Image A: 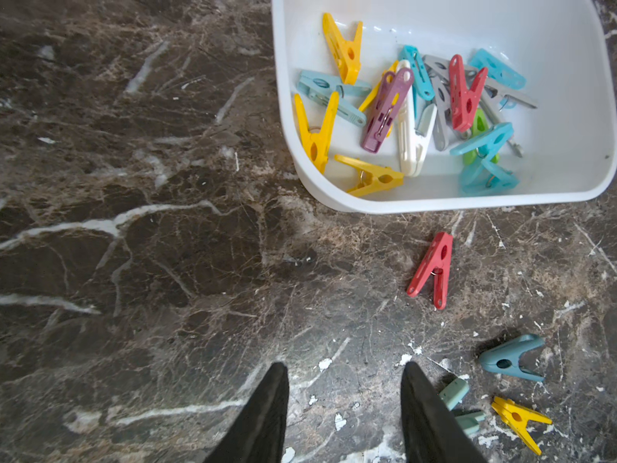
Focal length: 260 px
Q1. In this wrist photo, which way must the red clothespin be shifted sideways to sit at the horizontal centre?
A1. left

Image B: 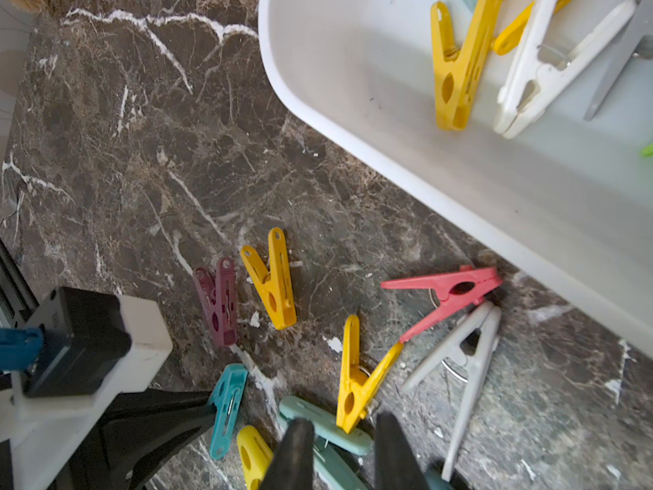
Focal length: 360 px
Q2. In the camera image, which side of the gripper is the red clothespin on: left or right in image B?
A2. left

